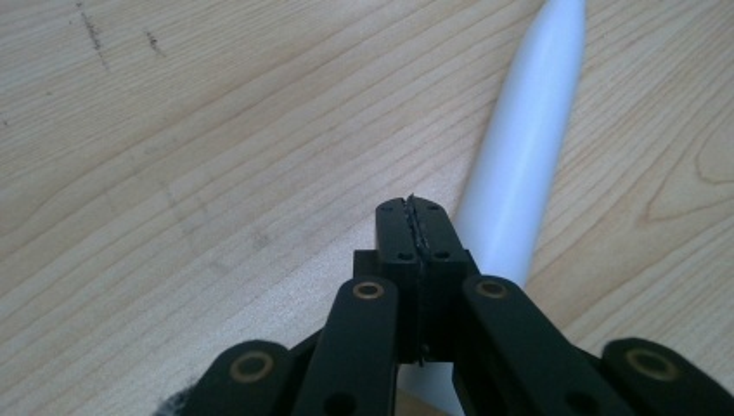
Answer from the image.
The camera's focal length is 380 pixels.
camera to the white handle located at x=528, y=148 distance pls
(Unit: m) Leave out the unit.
0.121
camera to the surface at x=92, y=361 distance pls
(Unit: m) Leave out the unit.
0.116
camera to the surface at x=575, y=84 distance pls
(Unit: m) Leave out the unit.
0.137
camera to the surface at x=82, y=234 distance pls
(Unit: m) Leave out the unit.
0.130
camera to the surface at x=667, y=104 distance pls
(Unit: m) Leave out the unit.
0.146
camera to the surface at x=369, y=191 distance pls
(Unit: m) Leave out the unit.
0.135
